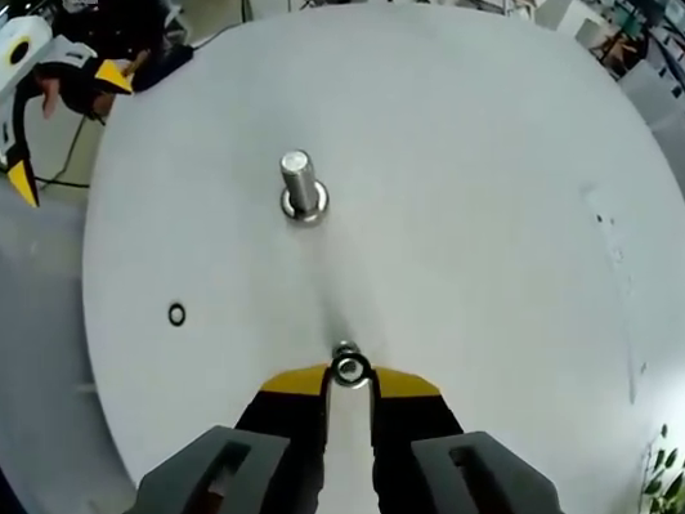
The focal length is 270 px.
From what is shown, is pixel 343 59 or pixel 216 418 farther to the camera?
pixel 343 59

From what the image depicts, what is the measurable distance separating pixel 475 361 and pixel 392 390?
130mm

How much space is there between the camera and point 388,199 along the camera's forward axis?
8.48 inches

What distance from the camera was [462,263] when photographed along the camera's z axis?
0.201m

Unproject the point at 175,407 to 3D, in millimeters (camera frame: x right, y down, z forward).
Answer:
(-136, 124, 169)

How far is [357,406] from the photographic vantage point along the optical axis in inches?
6.84

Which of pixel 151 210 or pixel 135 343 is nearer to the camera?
pixel 135 343

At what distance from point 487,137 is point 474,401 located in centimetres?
24.8

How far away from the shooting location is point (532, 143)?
238 millimetres

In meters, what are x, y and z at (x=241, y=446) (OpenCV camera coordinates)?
(-0.024, 0.047, 0.052)

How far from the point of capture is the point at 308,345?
18.6 cm

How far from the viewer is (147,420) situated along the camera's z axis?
163 millimetres

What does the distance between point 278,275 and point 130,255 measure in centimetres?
15.3

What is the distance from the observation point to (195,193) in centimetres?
21.8

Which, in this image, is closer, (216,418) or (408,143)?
(216,418)

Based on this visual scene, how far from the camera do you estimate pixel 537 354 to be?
0.590 ft

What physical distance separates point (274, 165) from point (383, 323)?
0.519 ft

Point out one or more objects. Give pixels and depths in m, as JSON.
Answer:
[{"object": "small washer", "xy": [349, 365], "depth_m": 0.128}]
